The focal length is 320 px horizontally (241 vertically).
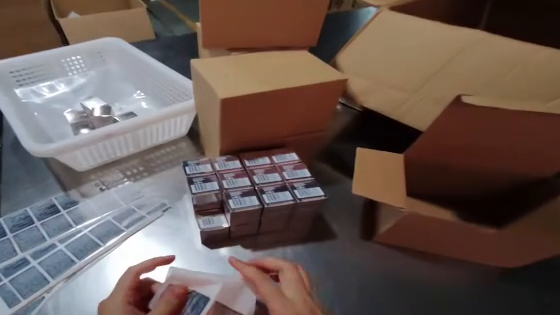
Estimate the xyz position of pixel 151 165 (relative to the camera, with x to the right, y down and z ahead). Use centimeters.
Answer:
(-23.3, 1.9, 54.4)

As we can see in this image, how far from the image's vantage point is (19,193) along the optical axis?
1.480ft

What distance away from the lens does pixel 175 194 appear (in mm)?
503

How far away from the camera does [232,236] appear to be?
0.428 m

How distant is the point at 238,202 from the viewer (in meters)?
0.377

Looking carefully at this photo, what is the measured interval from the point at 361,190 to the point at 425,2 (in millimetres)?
677

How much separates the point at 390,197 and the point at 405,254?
0.460ft

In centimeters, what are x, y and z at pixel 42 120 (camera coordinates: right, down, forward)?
(-46.6, -10.2, 55.0)

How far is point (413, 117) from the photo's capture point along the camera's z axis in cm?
54.7

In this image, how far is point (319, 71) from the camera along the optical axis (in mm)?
442

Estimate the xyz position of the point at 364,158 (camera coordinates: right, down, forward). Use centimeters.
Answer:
(11.0, 0.3, 46.3)

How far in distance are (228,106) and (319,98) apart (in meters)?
0.123

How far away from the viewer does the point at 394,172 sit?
17.63 inches

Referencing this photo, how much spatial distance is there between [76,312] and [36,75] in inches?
25.94

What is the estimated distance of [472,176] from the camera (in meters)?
0.468

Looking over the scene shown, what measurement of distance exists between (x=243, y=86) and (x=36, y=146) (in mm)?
317

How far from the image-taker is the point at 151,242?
52.99 inches
